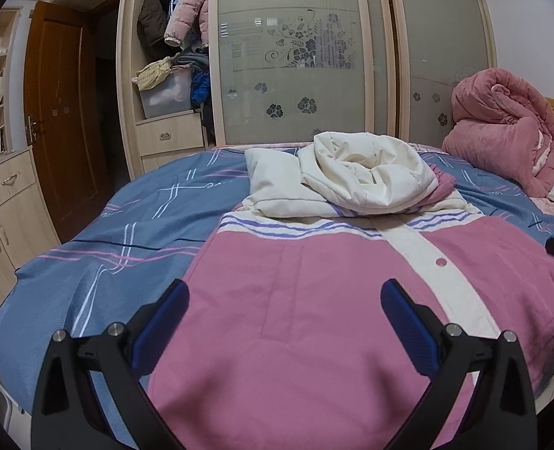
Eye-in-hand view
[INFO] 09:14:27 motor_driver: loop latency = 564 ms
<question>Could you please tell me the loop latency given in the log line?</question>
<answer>The loop latency is 564 ms.</answer>
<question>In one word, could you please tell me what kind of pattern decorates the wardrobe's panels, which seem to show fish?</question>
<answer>Flowers</answer>
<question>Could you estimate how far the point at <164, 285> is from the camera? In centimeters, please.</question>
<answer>roughly 23.1 cm</answer>
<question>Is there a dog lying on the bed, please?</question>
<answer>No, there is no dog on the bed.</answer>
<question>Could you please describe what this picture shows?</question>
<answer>A bedroom with a large bed covered in blue and pink bedding, a wardrobe with flower-decorated panels behind it, and black gripper fingers in the foreground.</answer>
